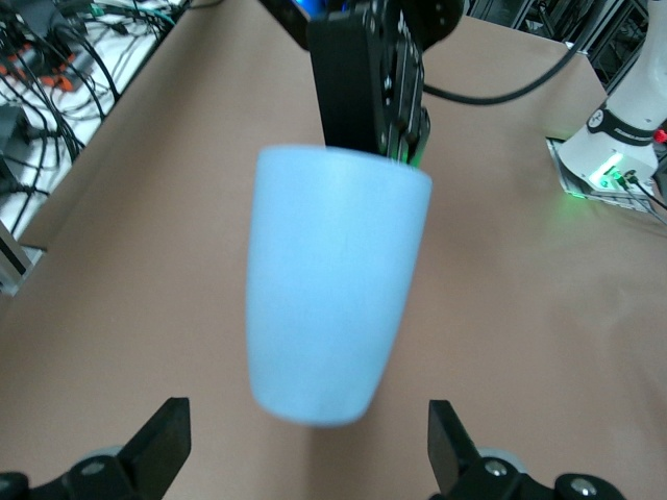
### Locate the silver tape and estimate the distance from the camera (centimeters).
no silver tape in this image

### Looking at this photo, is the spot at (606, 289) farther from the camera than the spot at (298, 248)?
yes

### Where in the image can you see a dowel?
can't see any dowel

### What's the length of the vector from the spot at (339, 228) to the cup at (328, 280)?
2.2 cm

